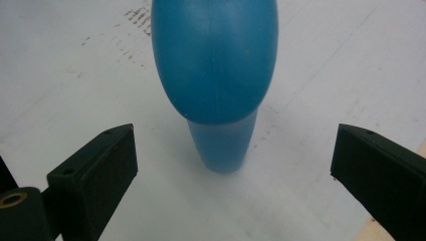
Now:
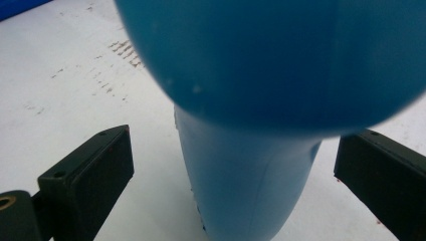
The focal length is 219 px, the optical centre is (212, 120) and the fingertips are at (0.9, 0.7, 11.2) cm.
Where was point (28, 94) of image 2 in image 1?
[68, 60]
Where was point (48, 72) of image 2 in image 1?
[78, 40]
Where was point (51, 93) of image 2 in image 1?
[85, 59]
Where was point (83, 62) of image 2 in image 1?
[105, 30]
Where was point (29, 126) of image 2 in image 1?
[74, 86]
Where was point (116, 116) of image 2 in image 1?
[137, 80]
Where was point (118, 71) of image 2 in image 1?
[135, 40]
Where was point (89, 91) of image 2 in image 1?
[114, 58]
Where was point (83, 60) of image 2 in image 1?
[105, 28]
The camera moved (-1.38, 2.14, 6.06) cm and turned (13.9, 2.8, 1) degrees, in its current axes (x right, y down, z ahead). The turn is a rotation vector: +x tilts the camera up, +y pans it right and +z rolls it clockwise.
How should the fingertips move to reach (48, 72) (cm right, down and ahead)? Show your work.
In image 1: (78, 40)
Lens distortion: small
Without the rotation = (78, 40) rotated by (-13.9, -2.8, -1) degrees = (70, 97)
Disparity in y = 97 - 72 = 25 px
Pixels from centre = 97 - 120 = -23 px
Depth = (focal length * move down - pixels from centre * move ahead) / disparity = (219 * 2.14 - (-23) * 6.06) / 25 = (468.66 - (-139.38)) / 25 = 608.04 / 25 = 24.3 cm
Right of the camera ≈ -18.4 cm
Down from the camera ≈ -5.3 cm
From the fingertips = (right, down, depth) - fingertips = (-18.4, -5.3, 24.3) - (0.9, 0.7, 11.2) = (-19.3, -6.0, 13.1) cm
Between the fingers? no
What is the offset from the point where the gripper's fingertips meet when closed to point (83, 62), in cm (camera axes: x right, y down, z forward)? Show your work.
In image 1: (105, 30)
Lens distortion: small
Without the rotation = (105, 30) rotated by (-13.9, -2.8, -1) degrees = (98, 88)
Disparity in y = 88 - 62 = 26 px
Pixels from centre = 88 - 120 = -32 px
Depth = (focal length * move down - pixels from centre * move ahead) / disparity = (219 * 2.14 - (-32) * 6.06) / 26 = (468.66 - (-193.92)) / 26 = 662.58 / 26 = 25.5 cm
Right of the camera = (x - centre x) * depth / focal length = (83 - 212) * 25.5 / 219 = -15.0 cm
Down from the camera = (y - centre y) * depth / focal length = (62 - 120) * 25.5 / 219 = -6.8 cm
From the fingertips = (right, down, depth) - fingertips = (-15.0, -6.8, 25.5) - (0.9, 0.7, 11.2) = (-15.9, -7.5, 14.3) cm
Between the fingers? no
